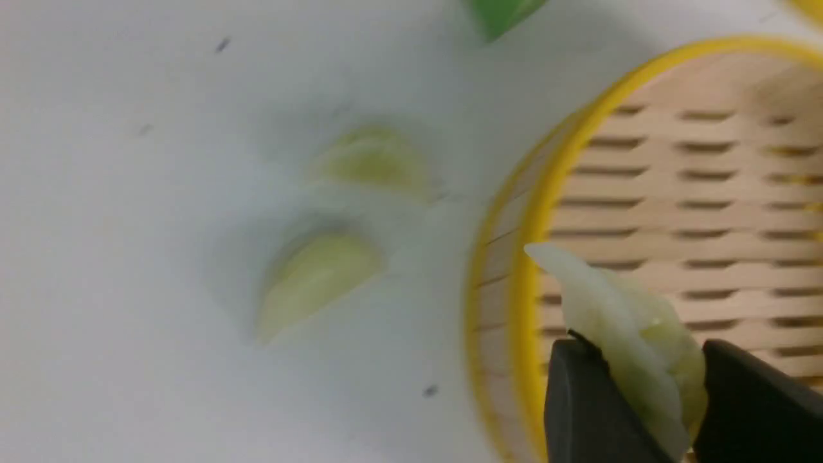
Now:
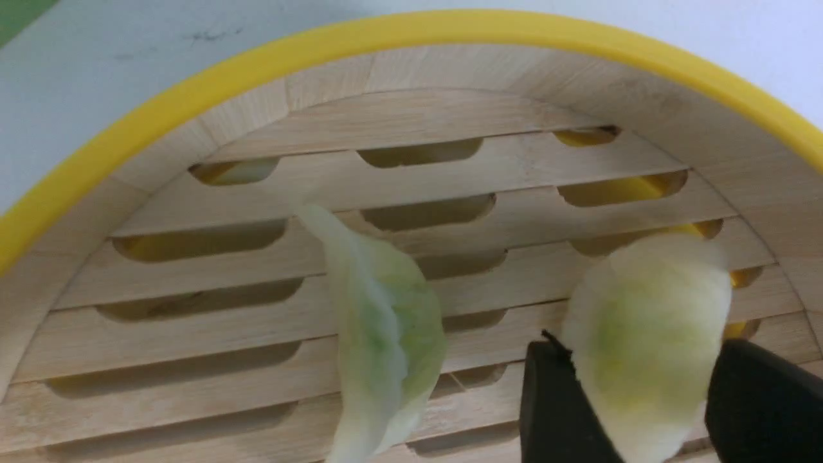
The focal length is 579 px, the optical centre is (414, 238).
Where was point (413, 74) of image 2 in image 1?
[691, 76]
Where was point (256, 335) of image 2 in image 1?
[607, 190]
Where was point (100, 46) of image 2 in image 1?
[503, 56]
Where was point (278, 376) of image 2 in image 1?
[616, 210]
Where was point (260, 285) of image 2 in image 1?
[608, 167]
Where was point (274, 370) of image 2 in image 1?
[615, 207]
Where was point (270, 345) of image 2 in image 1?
[613, 195]
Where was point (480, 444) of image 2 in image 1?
[702, 267]
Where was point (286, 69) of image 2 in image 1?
[669, 59]
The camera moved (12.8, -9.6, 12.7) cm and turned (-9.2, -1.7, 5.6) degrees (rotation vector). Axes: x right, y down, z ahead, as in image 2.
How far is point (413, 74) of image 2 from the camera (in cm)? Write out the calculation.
In image 1: (691, 76)
Lens distortion: small
With the camera's turn undone = (691, 76) rotated by (9.2, 1.7, -5.6) degrees = (708, -63)
Shift in x = 708 - 413 = 295 px
Pixels from centre = 708 - 414 = 294 px
Depth = (focal length * move right - pixels from centre * move ahead) / shift = (579 * 12.8 - 294 * 12.7) / 295 = (7411.2 - 3733.8) / 295 = 3677.4 / 295 = 12.5 cm
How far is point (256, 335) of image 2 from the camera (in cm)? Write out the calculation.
In image 1: (607, 190)
Lens distortion: small
With the camera's turn undone = (607, 190) rotated by (9.2, 1.7, -5.6) degrees = (622, 73)
Shift in x = 622 - 256 = 366 px
Pixels from centre = 622 - 414 = 208 px
Depth = (focal length * move right - pixels from centre * move ahead) / shift = (579 * 12.8 - 208 * 12.7) / 366 = (7411.2 - 2641.6) / 366 = 4769.6 / 366 = 13.0 cm
